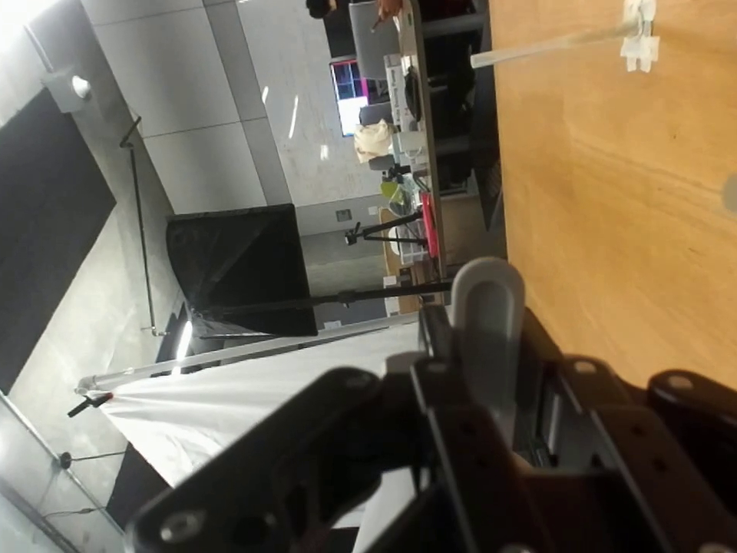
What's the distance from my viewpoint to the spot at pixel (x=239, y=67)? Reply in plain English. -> Approximately 467 cm.
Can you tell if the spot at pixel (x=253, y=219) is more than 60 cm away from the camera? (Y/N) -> Y
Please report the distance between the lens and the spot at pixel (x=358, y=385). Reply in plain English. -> Roughly 12 cm.
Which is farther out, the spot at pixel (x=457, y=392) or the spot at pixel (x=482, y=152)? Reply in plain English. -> My answer is the spot at pixel (x=482, y=152).
